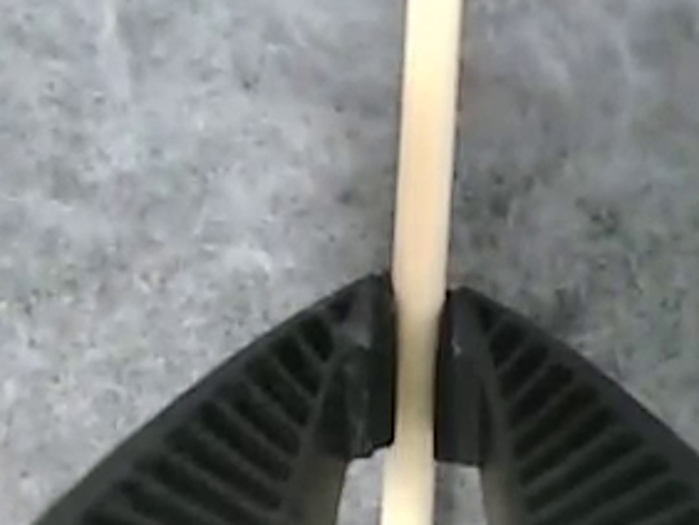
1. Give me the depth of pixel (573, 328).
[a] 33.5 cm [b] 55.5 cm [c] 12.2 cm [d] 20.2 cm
[c]
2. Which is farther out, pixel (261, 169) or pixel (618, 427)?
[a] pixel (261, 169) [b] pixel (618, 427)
[a]
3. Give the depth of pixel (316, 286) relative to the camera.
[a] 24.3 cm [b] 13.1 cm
[b]
